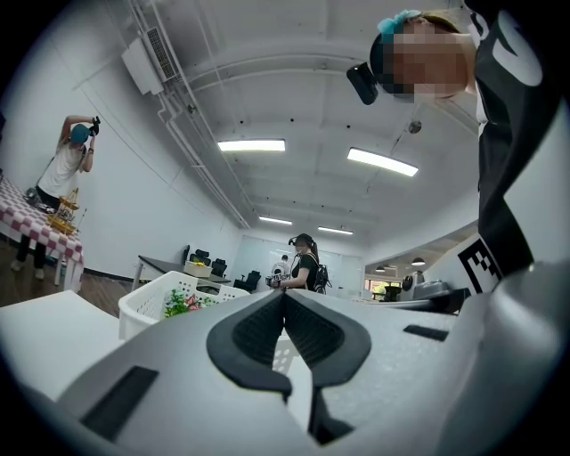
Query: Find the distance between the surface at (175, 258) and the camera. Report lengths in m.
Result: I'd estimate 2.82 meters.
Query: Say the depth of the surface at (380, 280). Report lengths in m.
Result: Its depth is about 5.37 meters.
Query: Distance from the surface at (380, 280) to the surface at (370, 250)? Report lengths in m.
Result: 2.05 meters
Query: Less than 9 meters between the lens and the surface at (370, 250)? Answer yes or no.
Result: yes
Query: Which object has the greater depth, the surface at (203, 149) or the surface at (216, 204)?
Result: The surface at (216, 204) is more distant.
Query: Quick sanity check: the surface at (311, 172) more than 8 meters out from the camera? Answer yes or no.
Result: no
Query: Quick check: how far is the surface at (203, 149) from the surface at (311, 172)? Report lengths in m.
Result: The distance is about 2.84 meters.
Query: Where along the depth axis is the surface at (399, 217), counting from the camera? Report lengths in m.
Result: 3.50 meters, roughly.
